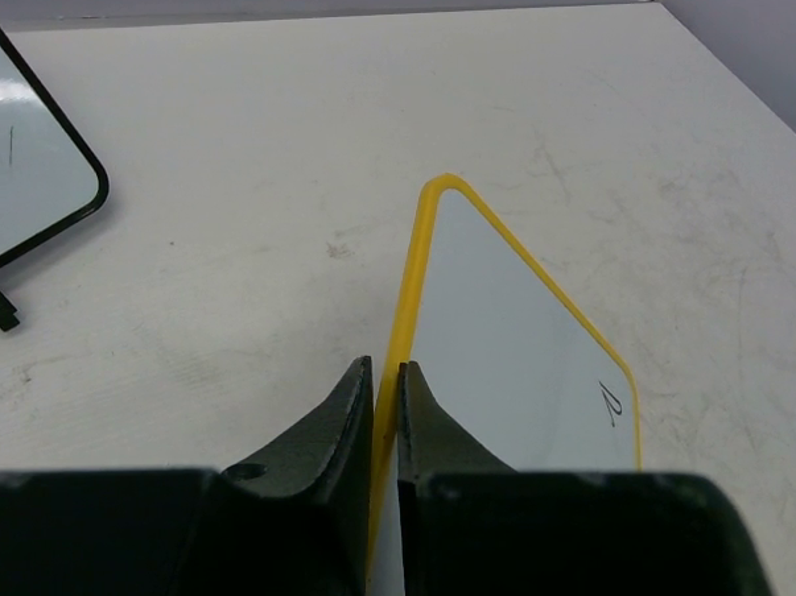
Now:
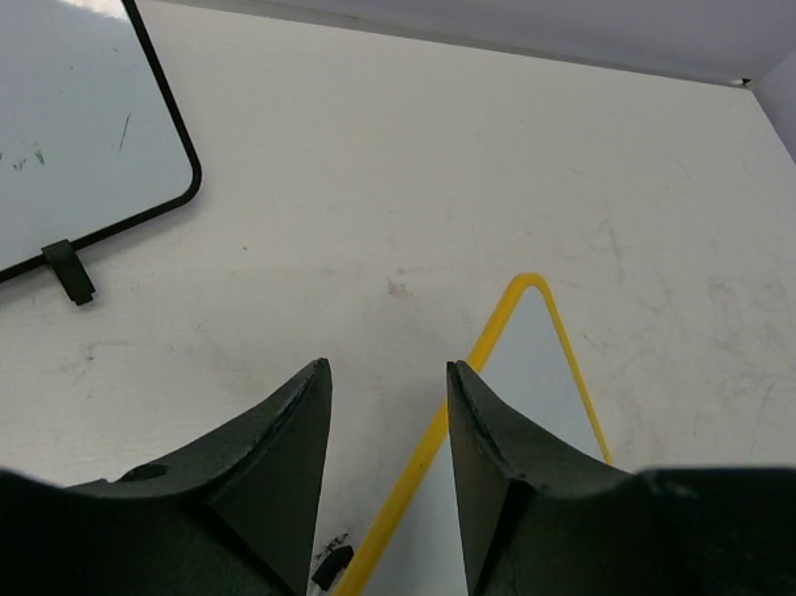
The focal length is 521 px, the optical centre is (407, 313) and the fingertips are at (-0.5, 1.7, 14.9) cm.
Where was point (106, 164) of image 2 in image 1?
out of view
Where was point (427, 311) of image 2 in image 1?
[372, 266]
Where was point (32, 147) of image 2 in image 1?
out of view
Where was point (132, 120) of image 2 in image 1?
[17, 133]
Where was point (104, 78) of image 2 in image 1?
out of view
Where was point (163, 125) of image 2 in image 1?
[53, 135]
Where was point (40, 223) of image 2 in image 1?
out of view
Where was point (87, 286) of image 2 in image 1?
[10, 311]
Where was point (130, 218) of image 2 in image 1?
[38, 234]
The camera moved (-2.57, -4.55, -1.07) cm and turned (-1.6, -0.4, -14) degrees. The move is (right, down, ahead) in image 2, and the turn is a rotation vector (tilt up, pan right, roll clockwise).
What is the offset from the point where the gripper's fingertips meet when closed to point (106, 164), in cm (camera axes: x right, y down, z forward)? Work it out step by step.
Same point in image 1: out of view, so can't triangulate
Depth by eye ≈ 27.9 cm
Right of the camera ≈ -16.4 cm
Down from the camera ≈ -8.1 cm
From the fingertips = (right, down, depth) − fingertips = (-16.4, -8.1, 27.9) − (-0.5, 1.7, 14.9) = (-15.9, -9.8, 13.0) cm
Is that point where the fingertips would close? no
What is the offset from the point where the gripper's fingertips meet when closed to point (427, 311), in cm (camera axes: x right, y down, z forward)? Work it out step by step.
Same point in image 1: (372, 266)
Lens distortion: small
Corrected for the turn = (372, 266) rotated by (1.6, 0.4, 14) degrees = (390, 245)
Shift in y = 245 − 311 = -66 px
Pixels from centre = 245 − 313 = -68 px
Depth = (focal length × move down − pixels from centre × move ahead) ÷ shift = (521 × (-4.55) − (-68) × (-1.07)) ÷ (-66) = (-2370.55 − 72.76) ÷ (-66) = -2443.31 ÷ (-66) = 37.0 cm
Right of the camera = (x − centre x) × depth ÷ focal length = (427 − 407) × 37.0 ÷ 521 = 1.4 cm
Down from the camera = (y − centre y) × depth ÷ focal length = (311 − 313) × 37.0 ÷ 521 = -0.1 cm
From the fingertips = (right, down, depth) − fingertips = (1.4, -0.1, 37.0) − (-0.5, 1.7, 14.9) = (1.9, -1.8, 22.1) cm
Is that point where the fingertips would close? no
